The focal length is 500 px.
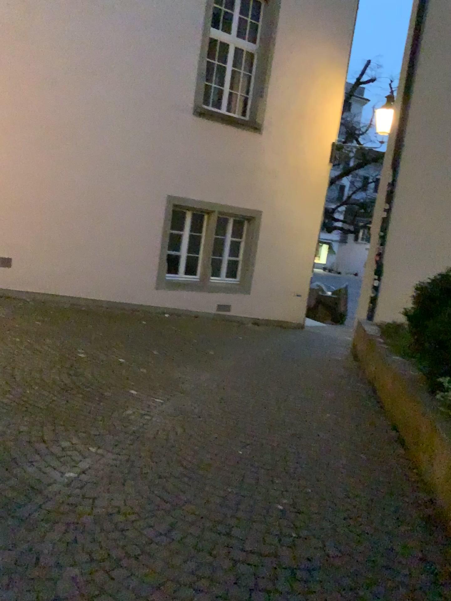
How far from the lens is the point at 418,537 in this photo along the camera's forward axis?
2.64 meters

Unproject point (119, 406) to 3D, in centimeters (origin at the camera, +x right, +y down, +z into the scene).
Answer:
(-87, 93, 412)

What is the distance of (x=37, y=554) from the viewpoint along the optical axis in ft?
7.14

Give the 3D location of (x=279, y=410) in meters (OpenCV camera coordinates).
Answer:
(0.50, 1.07, 4.55)

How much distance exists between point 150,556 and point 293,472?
1.29 m

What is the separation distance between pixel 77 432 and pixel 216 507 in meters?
1.26

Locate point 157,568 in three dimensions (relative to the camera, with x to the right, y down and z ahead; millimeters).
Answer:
(-294, 1199, 2180)

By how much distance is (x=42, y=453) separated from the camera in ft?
10.1

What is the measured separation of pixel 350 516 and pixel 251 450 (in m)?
0.92

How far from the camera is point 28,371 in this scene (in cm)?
442

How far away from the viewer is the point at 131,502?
2680mm

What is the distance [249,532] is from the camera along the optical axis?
2512mm

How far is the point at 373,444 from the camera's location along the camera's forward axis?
3.99 meters

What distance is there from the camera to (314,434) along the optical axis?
403cm

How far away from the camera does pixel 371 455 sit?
3738 millimetres
